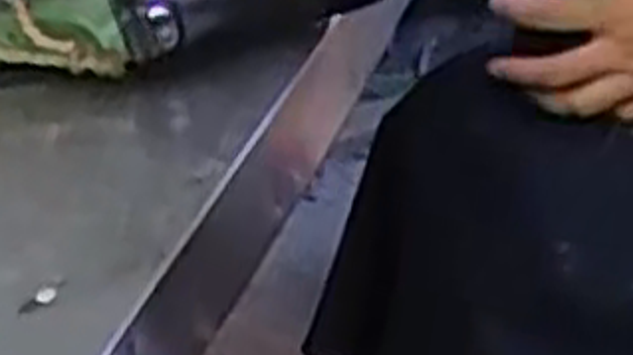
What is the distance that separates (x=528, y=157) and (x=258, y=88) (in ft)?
0.824

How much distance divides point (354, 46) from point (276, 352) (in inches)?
32.30

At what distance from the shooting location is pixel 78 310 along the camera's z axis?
595mm

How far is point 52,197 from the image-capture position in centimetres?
69.5

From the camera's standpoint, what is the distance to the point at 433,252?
101.9 cm

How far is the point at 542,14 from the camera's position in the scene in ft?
3.148

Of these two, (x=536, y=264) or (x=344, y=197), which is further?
(x=344, y=197)

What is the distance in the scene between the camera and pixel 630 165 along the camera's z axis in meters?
0.949

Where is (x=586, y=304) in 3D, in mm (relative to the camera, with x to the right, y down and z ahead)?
(178, 84, 977)

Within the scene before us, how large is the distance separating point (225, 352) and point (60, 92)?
0.869 metres

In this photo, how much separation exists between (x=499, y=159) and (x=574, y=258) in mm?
83

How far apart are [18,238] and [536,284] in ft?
1.422

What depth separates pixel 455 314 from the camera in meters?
1.025

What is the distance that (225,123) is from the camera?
0.805 m

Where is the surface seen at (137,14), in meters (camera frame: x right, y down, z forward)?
(-0.098, -0.090, 0.791)

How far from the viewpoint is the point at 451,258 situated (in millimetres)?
1009

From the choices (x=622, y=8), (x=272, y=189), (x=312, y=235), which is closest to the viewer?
(x=272, y=189)

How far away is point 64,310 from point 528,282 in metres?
0.460

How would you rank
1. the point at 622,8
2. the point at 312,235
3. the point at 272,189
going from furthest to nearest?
the point at 312,235, the point at 622,8, the point at 272,189

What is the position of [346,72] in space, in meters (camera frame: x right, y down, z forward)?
(0.017, -0.062, 0.862)

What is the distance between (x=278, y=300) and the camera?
1674mm

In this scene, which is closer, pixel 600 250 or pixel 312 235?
pixel 600 250
